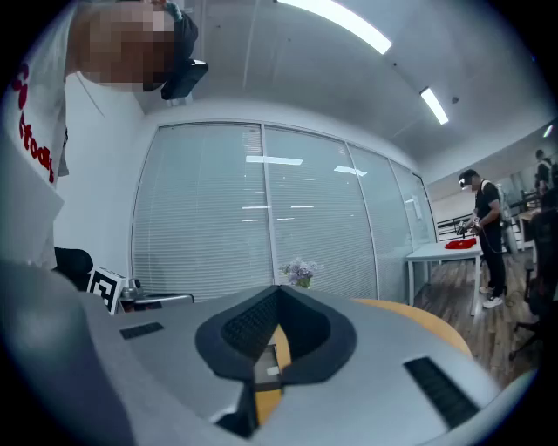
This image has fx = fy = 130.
Question: Which of pixel (219,265) and pixel (339,242) is at the front, depth-wise? Return JSON.
Answer: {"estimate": "pixel (219,265)"}

Question: How far away from the viewer does pixel (185,246) sit, in cm? Return JSON.
Answer: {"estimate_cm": 80.4}

Question: Straight-line distance, pixel (339,242) to pixel (200,196), in cm? Return JSON.
Answer: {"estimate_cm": 122.2}

Question: Could you estimate how far pixel (323,206) is from the camera, in cm? Return JSON.
Answer: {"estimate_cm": 115.4}

Question: Give me the range from the camera to pixel (289,132). Answer in cm. Return JSON.
Answer: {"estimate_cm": 125.3}

Question: pixel (200,196) vs pixel (275,100), which is further away
Return JSON.
Answer: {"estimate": "pixel (275,100)"}

Question: How far are pixel (219,265) and pixel (275,100) from each other, in cm? Return JSON.
Answer: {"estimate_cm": 197.1}

Question: Report the point-to-point distance between pixel (323,206) and pixel (185,246). Answer in cm. Return JSON.
Answer: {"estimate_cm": 115.7}

